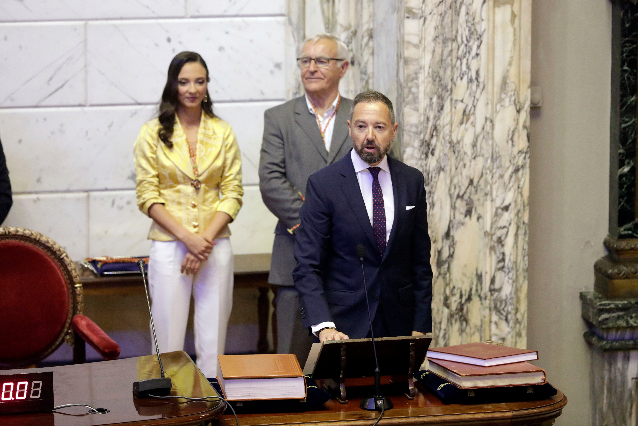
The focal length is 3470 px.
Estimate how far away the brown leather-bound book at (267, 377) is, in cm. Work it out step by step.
Endpoints: (217, 378), (303, 376)
Real span ≈ 30.6 cm
Span in the image = √((303 - 217)² + (378 - 376)²) = 86 px
Depth = focal length · real span / span in the image = 3470 · 30.6 / 86 = 1234.7 cm
